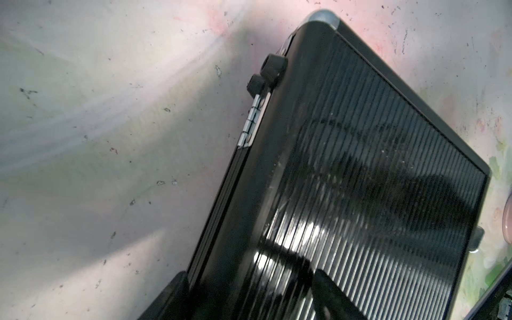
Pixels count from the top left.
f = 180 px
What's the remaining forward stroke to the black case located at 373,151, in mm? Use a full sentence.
Along where the gripper points, the separation between its tips and the black case located at 373,151 is 37 millimeters.
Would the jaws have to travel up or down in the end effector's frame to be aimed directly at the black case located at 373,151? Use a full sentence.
To aim directly at the black case located at 373,151, the end effector must shift, in its own frame, up.
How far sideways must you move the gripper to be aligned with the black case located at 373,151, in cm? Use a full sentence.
The left-right offset of the black case located at 373,151 with respect to the end effector is 7.2 centimeters to the right.
